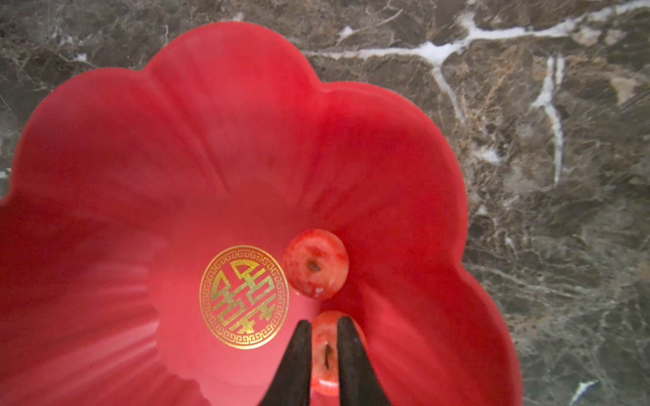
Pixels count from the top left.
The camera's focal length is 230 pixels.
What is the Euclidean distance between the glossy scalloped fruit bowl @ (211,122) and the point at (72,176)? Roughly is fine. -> 79mm.
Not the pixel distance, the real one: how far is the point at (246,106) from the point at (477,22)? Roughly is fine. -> 149mm.
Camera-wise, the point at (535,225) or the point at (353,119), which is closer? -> The point at (353,119).
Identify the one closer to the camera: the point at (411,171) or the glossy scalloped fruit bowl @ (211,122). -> The point at (411,171).
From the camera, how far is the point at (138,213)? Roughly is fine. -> 146mm.
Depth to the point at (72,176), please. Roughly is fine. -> 124mm.
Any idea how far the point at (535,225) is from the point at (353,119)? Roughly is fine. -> 121mm.
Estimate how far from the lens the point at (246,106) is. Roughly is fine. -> 123mm.
